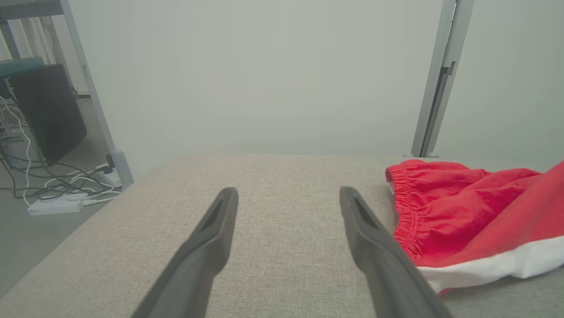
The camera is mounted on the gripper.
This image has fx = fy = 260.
| point (453, 45) depth value | 65cm |
| point (379, 209) depth value | 30cm |
| point (15, 199) depth value | 111cm |
| point (214, 111) depth value | 76cm |
| point (80, 43) depth value | 70cm |
| point (353, 173) depth value | 39cm |
| range to point (473, 13) | 61cm |
